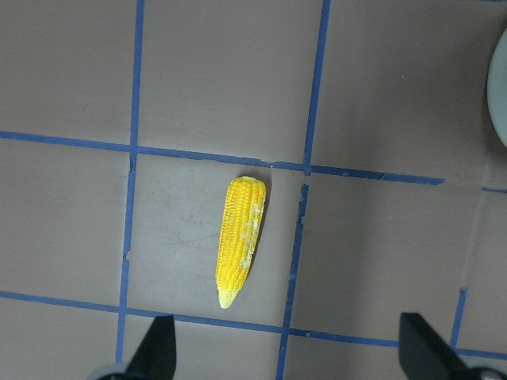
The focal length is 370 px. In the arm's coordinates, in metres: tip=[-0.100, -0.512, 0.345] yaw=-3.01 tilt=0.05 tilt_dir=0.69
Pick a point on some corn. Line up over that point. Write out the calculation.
Corn: at (243, 209)
Spot straight below the gripper: (275, 199)
Offset right in the image ≈ -0.041 m
Offset up in the image ≈ -0.006 m
Image right, in the arm's axes = (cos(yaw), sin(yaw)) = (cos(-3.01), sin(-3.01)) = (-0.991, -0.131)
Image up, in the arm's axes = (-sin(yaw), cos(yaw)) = (0.131, -0.991)
Move = offset right × image right + offset up × image up = -0.041 × (-0.991, -0.131) + (-0.006) × (0.131, -0.991) = (0.040, 0.011) m
New position = tip + move = (-0.100, -0.512) + (0.040, 0.011) = (-0.060, -0.501) m
Length of the move = √(0.040² + 0.011²) = 0.041 m
Already lined up (within 0.02 m)? 0.041 ≥ 0.02, so no
